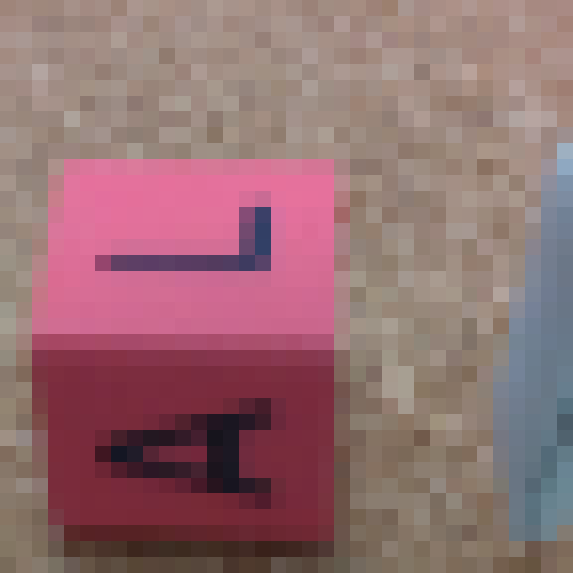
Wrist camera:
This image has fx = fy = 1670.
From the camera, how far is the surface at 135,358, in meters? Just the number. 0.191
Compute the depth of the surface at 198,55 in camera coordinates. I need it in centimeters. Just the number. 28.9
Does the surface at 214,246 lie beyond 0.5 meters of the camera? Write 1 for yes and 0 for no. 0
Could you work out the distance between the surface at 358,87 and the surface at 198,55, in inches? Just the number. 1.1
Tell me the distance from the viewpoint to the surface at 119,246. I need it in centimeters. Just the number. 20.0
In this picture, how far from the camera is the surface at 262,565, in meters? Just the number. 0.208
